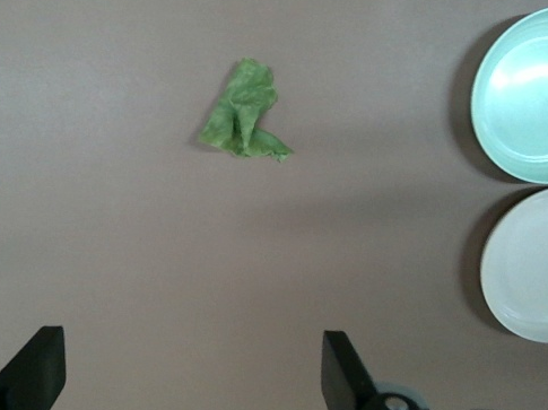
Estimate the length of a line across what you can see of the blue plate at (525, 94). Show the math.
Real size ≈ 18.2 cm
Edge pixels: (525, 17), (525, 180)
Size in the image = 180 - 17 = 163 px
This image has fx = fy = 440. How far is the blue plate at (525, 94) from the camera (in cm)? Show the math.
Depth = focal length * real size / size in the image = 440 * 18.2 / 163 = 49.1 cm
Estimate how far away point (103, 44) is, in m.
0.496
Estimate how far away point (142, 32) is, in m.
0.495
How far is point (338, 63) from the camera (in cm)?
50.3
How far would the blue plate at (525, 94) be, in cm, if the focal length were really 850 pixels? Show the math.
Depth = focal length * real size / size in the image = 850 * 18.2 / 163 = 94.9 cm
